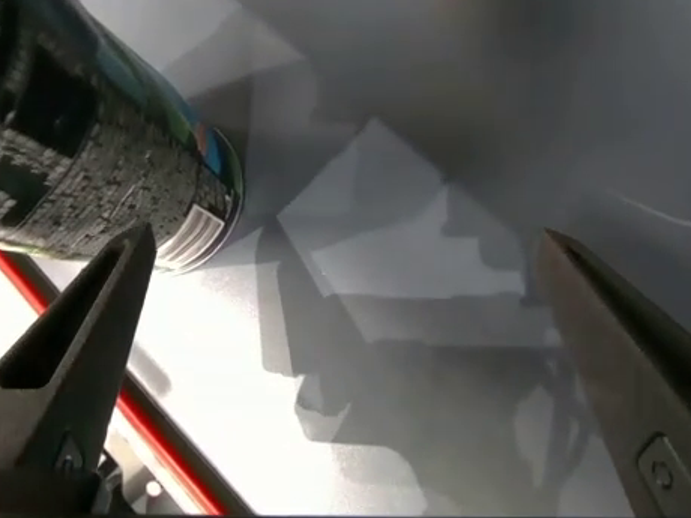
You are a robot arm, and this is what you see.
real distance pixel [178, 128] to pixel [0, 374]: 0.089 m
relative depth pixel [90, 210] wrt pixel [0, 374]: 0.038 m
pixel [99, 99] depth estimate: 0.102 m
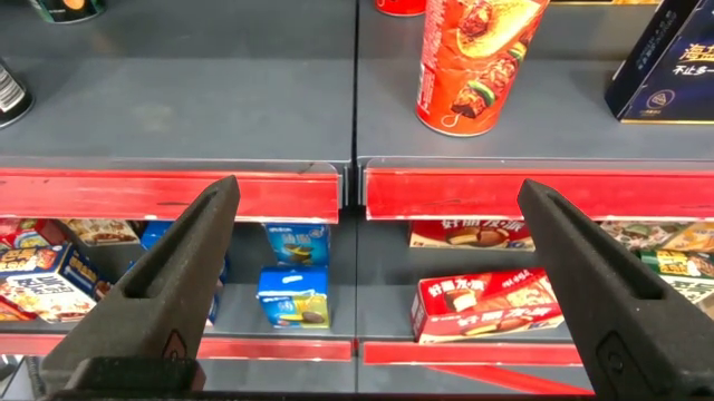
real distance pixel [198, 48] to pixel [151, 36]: 0.065 m
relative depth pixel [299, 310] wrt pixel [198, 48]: 0.163 m
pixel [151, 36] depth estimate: 0.389 m
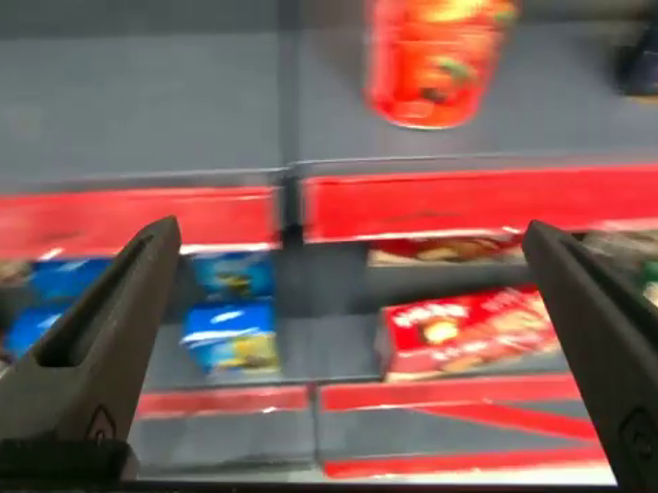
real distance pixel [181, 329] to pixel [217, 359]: 0.101 m
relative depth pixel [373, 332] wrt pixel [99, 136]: 0.346 m
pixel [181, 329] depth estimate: 0.612 m
